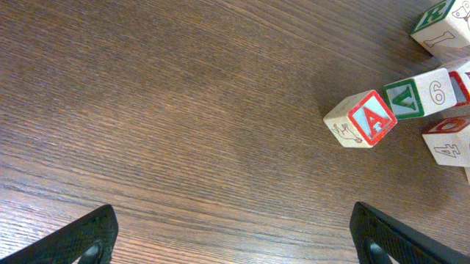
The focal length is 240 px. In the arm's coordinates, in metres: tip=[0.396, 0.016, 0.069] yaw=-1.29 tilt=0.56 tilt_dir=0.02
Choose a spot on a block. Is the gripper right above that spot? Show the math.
Block: at (360, 121)
Going straight down, the gripper lands at: (216, 187)
Error right in the image ≈ 0.094 m
Error up in the image ≈ 0.047 m
Image right, in the arm's axes = (cos(yaw), sin(yaw)) = (cos(-1.29), sin(-1.29)) = (0.277, -0.961)
Image up, in the arm's axes = (-sin(yaw), cos(yaw)) = (0.961, 0.277)
Move = error right * image right + error up * image up = 0.094 * (0.277, -0.961) + 0.047 * (0.961, 0.277) = (0.071, -0.077) m
New position = tip + move = (0.396, 0.016) + (0.071, -0.077) = (0.467, -0.061) m
Length of the move = sqrt(0.071^2 + (-0.077)^2) = 0.105 m
Lined up (within 0.02 m)? 0.105 >= 0.02, so no
